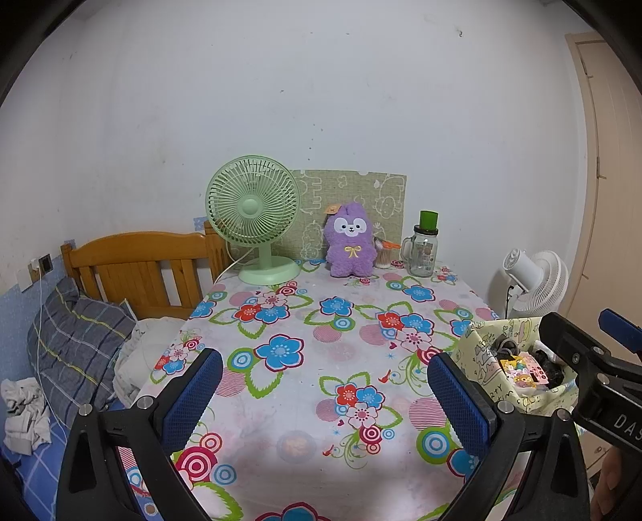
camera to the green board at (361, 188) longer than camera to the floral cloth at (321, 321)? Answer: Yes
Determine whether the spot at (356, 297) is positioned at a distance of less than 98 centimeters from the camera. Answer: Yes
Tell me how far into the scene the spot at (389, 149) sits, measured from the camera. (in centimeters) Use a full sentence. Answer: Measured from the camera, the spot at (389, 149) is 65.8 centimeters away.
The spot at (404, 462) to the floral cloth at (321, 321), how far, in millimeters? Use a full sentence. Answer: The distance separating the spot at (404, 462) and the floral cloth at (321, 321) is roughly 313 millimeters.
